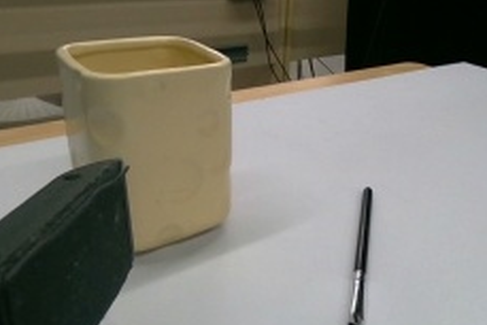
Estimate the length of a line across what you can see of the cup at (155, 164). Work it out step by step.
True size ≈ 13.1 cm
Opposite edges: (141, 39), (165, 246)
Apparent size = √((165 - 141)² + (246 - 39)²) = 208 px
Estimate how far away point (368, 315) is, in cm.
23.6
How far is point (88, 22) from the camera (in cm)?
138.0
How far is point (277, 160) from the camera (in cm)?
39.5
